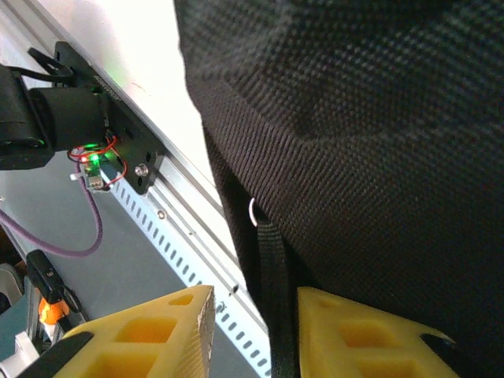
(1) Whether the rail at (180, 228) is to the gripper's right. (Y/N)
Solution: N
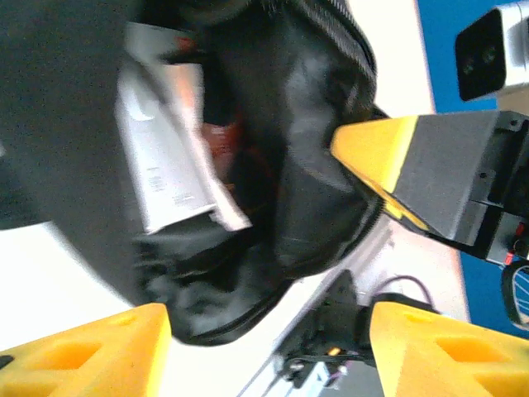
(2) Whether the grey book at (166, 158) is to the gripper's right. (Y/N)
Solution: N
